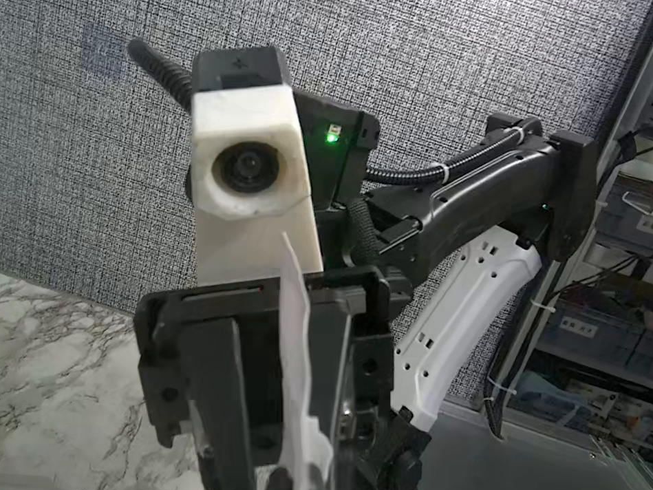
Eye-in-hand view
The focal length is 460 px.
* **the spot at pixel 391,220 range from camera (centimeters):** 32.6
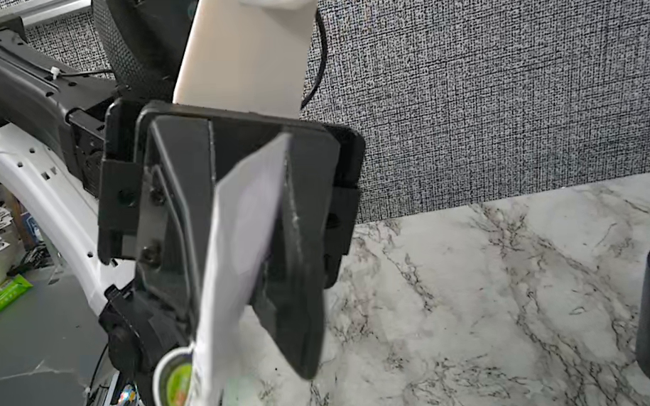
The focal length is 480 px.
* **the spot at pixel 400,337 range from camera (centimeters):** 56.8
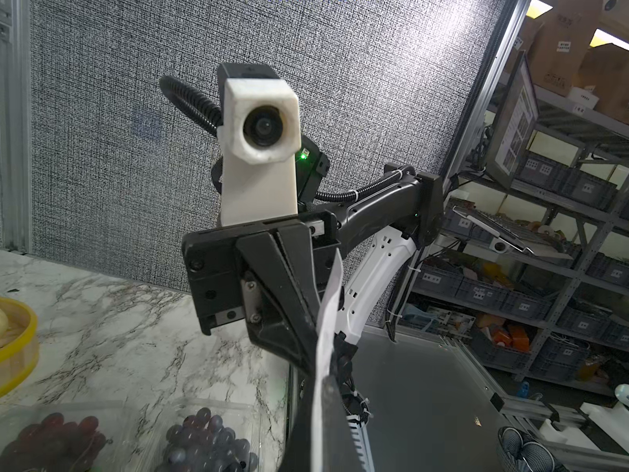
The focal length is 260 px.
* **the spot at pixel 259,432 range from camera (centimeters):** 34.6
